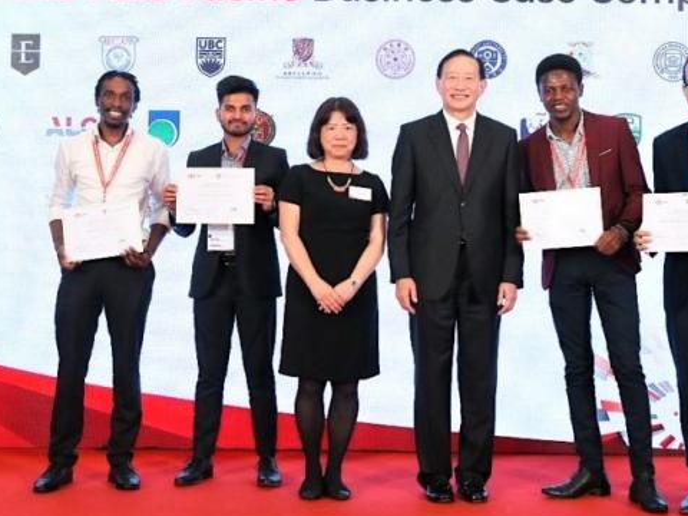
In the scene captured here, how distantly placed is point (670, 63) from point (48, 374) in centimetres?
353

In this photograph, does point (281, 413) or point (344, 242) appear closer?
point (344, 242)

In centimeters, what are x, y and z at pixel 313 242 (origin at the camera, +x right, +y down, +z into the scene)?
(-12, -6, 362)

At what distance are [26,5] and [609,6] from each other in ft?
9.77

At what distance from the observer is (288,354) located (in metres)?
3.67

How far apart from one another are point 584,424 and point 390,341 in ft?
4.38

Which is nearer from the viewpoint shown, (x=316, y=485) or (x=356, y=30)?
(x=316, y=485)

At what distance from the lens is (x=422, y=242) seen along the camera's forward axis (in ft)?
11.7

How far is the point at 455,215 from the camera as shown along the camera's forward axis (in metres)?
3.53

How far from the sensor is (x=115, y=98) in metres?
3.78

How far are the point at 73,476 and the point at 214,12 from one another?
7.75 feet

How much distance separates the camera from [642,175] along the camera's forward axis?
3610 mm

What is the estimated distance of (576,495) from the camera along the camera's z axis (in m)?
3.73

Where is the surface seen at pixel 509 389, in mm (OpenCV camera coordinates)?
(837, 662, 4819)

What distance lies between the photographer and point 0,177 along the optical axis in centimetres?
486

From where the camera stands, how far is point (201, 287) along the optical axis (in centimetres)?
391

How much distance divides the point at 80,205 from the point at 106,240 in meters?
0.22

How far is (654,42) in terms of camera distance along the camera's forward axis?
187 inches

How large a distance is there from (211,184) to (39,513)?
4.51 feet

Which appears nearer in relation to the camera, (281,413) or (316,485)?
(316,485)

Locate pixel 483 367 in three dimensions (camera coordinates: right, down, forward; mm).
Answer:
(528, 413, 3598)
